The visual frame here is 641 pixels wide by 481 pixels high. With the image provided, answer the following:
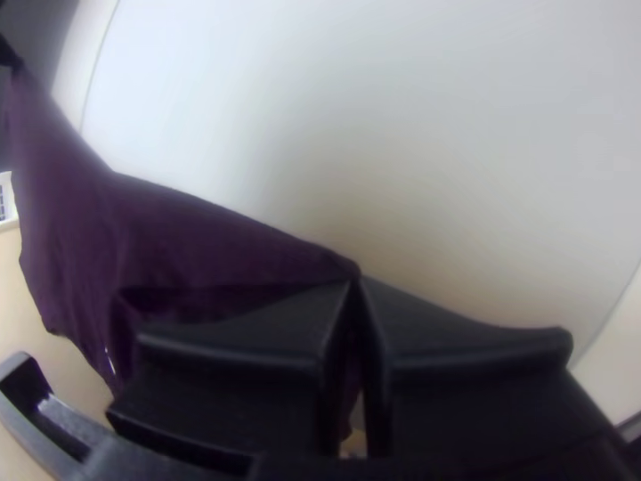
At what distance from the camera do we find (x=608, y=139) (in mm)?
296

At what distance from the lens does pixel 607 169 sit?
1.040 ft

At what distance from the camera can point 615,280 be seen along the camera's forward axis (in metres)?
0.41

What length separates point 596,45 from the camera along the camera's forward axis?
0.23m

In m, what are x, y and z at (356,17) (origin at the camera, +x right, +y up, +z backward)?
(0.033, 0.239, -0.265)

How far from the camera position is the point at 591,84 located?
0.865 ft

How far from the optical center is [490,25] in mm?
253

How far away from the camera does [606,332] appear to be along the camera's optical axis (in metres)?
0.45

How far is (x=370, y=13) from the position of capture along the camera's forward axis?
0.26 meters

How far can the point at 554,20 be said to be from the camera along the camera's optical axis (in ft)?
0.77

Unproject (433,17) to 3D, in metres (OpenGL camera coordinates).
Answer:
(0.121, 0.248, -0.258)

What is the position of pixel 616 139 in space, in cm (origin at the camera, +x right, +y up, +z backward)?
(46.9, 14.7, -29.4)
